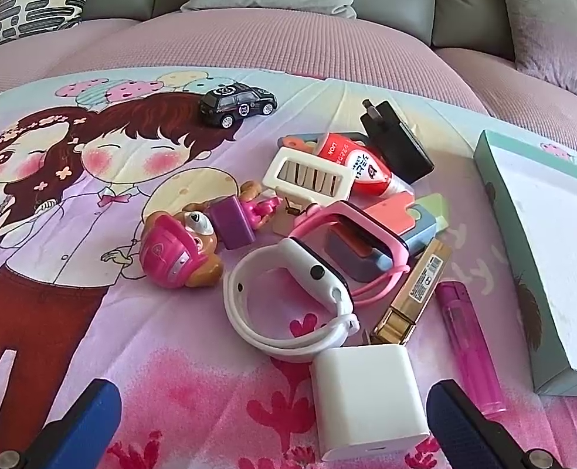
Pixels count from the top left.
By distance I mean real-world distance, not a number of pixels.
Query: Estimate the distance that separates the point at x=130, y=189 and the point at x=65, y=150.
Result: 90 millimeters
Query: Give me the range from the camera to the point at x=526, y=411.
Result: 140 millimeters
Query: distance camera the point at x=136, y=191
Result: 234 millimeters
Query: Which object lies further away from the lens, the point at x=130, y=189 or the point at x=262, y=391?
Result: The point at x=130, y=189
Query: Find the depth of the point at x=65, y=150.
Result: 258 millimeters
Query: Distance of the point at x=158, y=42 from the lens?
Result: 527 millimeters
